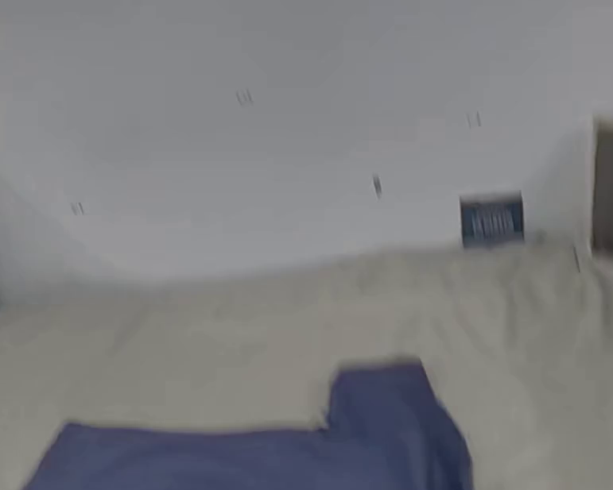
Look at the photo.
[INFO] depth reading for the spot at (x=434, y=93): 1115 mm.
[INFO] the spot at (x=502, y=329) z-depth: 670 mm.
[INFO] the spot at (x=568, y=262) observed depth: 856 mm.
